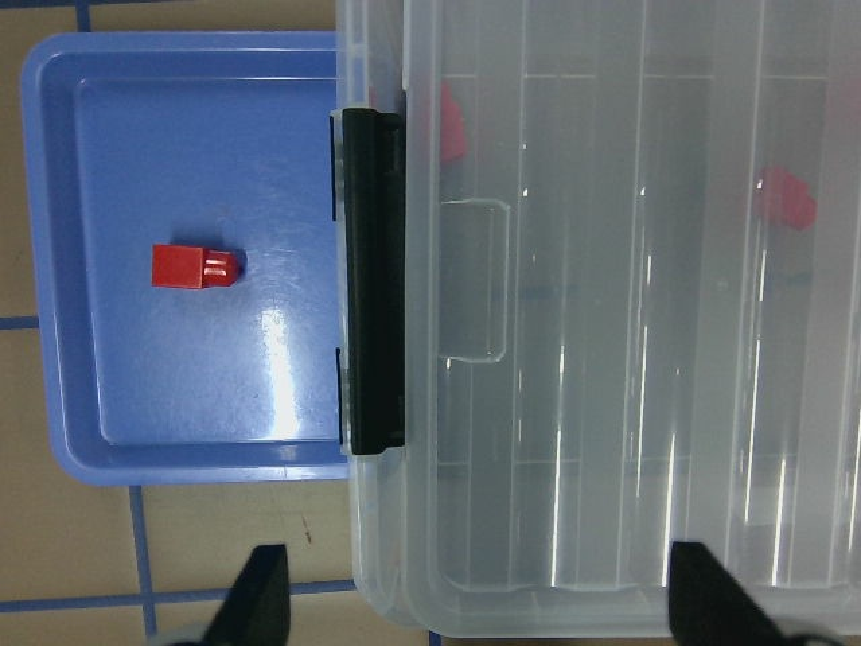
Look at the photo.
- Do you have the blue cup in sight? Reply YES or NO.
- NO
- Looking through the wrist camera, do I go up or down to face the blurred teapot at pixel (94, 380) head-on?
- I'd need a view that shows the blurred teapot, and this one doesn't.
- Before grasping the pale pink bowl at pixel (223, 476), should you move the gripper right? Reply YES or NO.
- The camera can't see the pale pink bowl from here.
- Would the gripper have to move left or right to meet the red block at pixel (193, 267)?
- Left, that's it.
